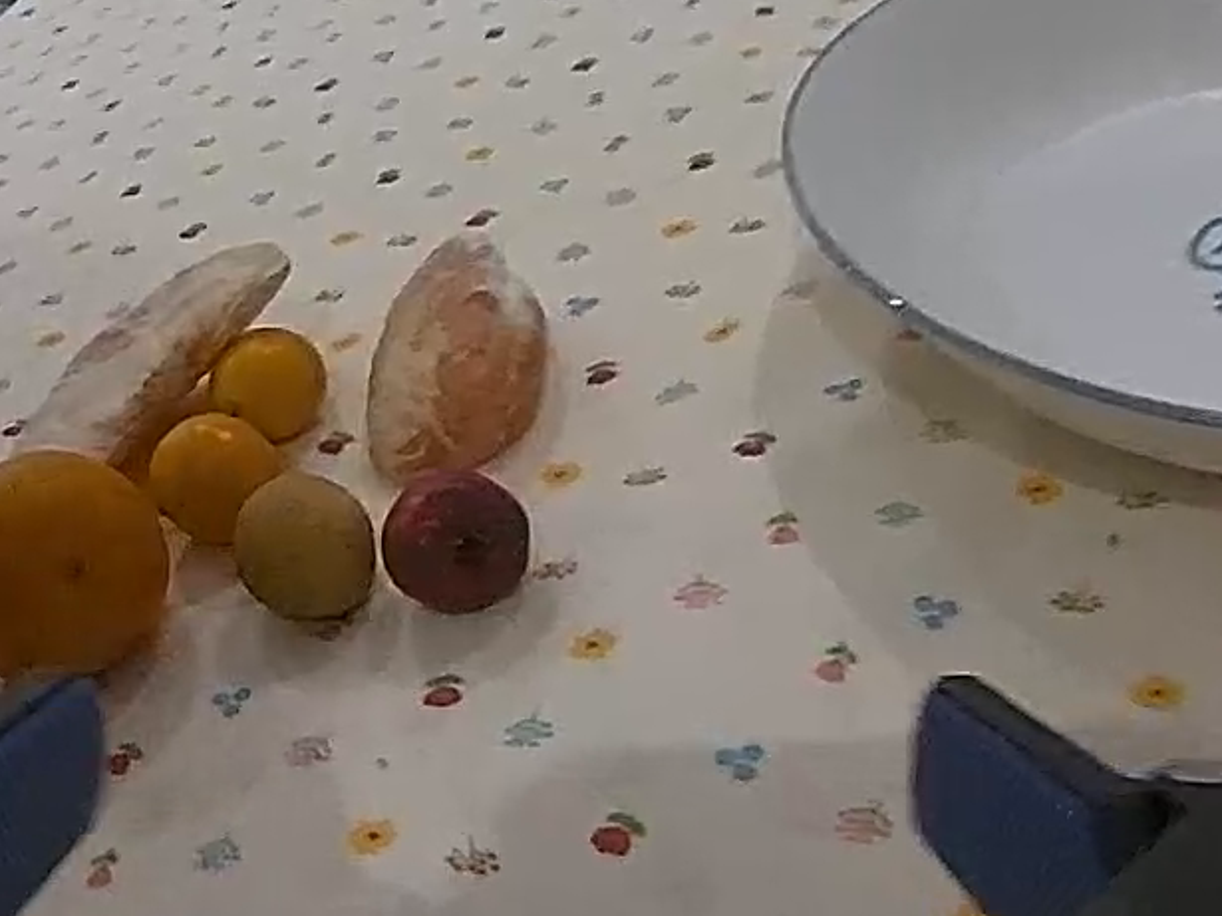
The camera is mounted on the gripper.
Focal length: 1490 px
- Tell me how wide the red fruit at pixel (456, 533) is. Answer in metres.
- 0.025 metres
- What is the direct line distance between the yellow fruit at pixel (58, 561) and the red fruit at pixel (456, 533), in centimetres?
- 6.9 centimetres
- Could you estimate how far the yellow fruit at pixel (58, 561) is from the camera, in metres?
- 0.246 metres
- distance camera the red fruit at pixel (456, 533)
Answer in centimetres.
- 24.3 centimetres
